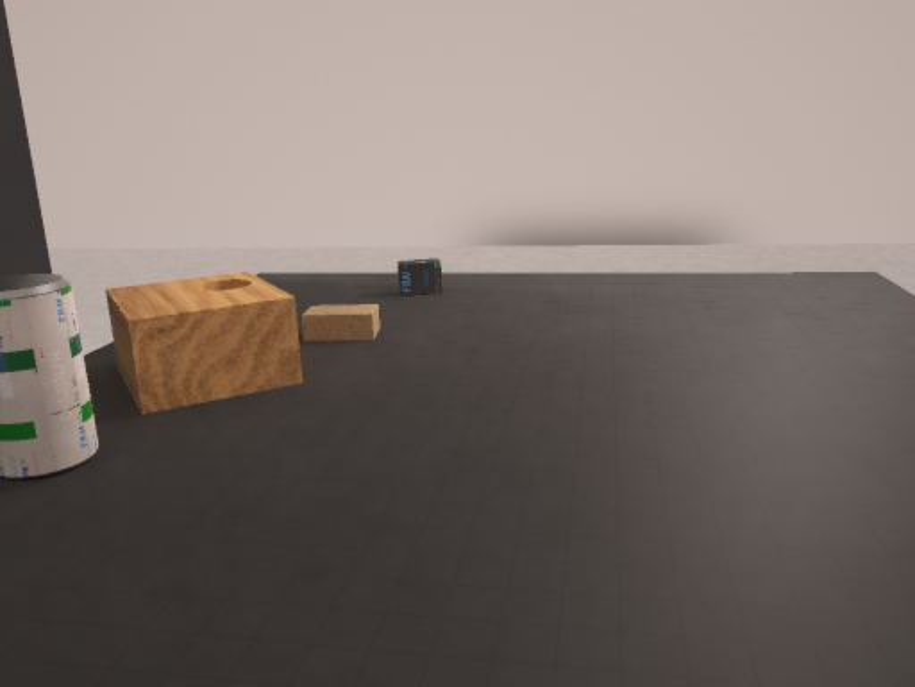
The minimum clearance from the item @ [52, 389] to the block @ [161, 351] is 0.058m.
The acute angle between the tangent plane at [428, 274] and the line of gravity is 0°.
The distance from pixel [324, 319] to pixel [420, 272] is 0.217m.
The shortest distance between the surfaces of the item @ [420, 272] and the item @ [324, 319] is 0.156m.
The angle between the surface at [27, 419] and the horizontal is 90°.
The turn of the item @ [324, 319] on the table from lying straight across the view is 3°.
